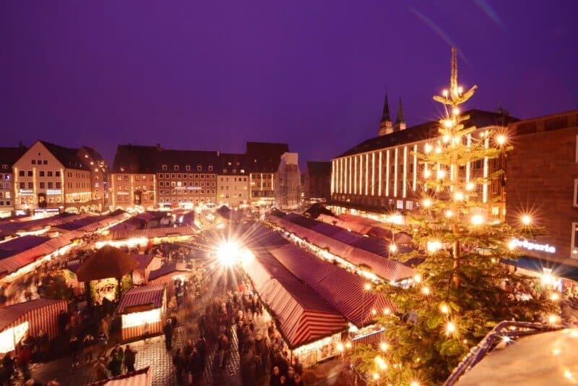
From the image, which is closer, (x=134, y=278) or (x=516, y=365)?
(x=516, y=365)

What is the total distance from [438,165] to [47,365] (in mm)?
14308

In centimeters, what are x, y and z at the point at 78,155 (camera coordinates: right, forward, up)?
(-4670, 6000, 825)

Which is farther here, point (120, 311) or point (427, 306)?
point (120, 311)

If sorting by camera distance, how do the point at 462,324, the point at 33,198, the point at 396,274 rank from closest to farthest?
the point at 462,324, the point at 396,274, the point at 33,198

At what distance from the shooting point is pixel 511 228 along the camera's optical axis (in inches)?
194

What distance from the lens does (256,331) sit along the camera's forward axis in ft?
39.9

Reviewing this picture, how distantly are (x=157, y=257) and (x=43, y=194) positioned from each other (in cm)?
4951

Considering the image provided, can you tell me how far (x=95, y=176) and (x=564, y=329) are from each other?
253 ft

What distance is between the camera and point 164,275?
14.7 meters

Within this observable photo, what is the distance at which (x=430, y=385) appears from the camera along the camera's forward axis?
4.48 meters

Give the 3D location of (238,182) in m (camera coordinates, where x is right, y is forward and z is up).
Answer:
(-12.35, 65.62, 2.54)

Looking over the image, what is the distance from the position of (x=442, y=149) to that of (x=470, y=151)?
0.47 meters

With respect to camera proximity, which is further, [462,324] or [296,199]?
[296,199]

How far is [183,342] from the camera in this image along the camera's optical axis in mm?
11258

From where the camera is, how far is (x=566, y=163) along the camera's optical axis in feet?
46.5

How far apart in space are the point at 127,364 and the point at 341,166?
50.3m

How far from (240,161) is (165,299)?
55460mm

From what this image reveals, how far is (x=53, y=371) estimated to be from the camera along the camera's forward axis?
956 cm

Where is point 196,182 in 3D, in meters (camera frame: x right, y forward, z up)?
(-21.61, 63.47, 2.46)

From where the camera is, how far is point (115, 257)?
13781 millimetres

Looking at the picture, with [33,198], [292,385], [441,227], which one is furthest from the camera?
[33,198]

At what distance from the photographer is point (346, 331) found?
948 cm
